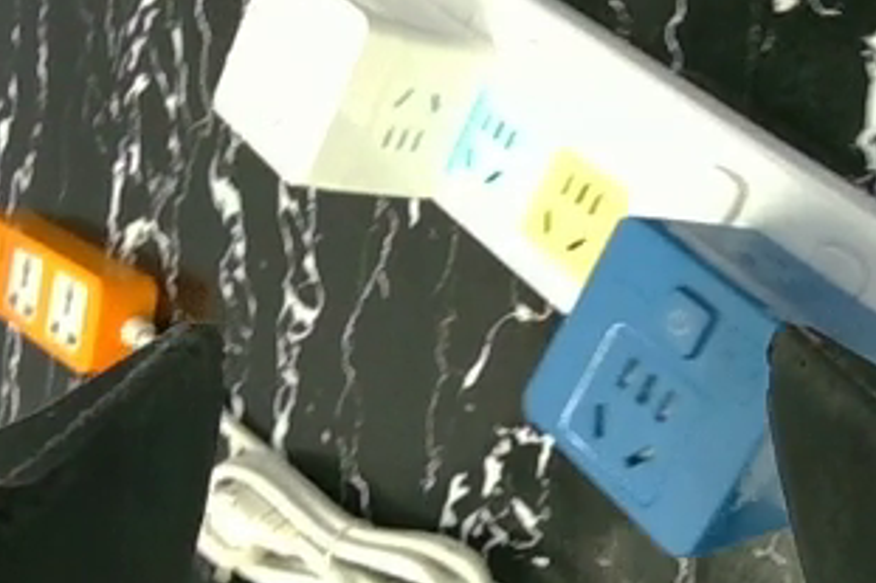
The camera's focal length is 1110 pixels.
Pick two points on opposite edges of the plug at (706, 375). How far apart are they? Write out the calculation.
True size ≈ 7.7 cm
Opposite edges: (615, 501), (794, 255)
Apparent size = √((794 - 615)² + (501 - 255)²) = 304 px
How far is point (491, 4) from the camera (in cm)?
37.4
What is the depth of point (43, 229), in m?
0.60
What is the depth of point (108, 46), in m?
0.60
